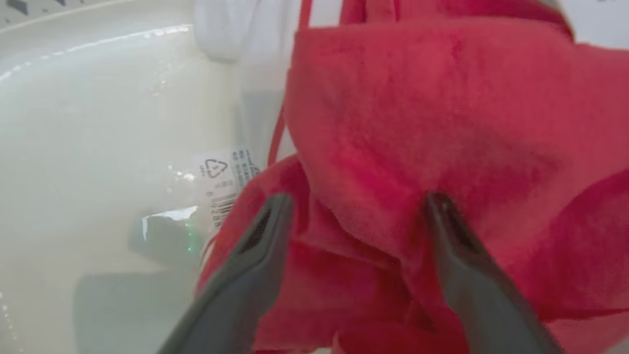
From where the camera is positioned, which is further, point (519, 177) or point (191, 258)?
point (191, 258)

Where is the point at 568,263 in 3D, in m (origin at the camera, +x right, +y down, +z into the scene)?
(0.073, 0.025, 0.092)

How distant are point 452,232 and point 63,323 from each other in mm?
173

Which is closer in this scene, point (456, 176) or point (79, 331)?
point (456, 176)

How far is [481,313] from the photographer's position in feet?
0.219

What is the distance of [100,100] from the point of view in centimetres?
16.4

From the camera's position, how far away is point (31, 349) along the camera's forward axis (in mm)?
166

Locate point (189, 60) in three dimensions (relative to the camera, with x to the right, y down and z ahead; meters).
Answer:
(-0.053, -0.051, 0.165)

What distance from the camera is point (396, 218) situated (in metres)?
0.100

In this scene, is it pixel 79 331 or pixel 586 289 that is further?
pixel 79 331

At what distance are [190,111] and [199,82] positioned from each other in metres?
0.013

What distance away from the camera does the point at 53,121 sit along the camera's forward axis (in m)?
0.163

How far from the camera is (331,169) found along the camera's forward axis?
0.098 m

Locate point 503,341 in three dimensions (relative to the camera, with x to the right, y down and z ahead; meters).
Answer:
(0.034, 0.030, 0.060)

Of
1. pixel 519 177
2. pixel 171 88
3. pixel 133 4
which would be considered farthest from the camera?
pixel 171 88

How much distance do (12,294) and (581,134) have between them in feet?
0.722

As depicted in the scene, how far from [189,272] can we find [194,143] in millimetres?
59

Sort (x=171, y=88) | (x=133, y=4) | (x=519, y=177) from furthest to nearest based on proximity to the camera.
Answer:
(x=171, y=88) > (x=133, y=4) > (x=519, y=177)

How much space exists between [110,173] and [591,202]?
184 mm

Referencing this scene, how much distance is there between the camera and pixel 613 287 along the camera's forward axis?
0.283 feet

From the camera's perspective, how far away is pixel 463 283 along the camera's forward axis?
0.075 meters

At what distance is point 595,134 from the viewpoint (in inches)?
3.27

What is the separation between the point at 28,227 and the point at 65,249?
0.017 m
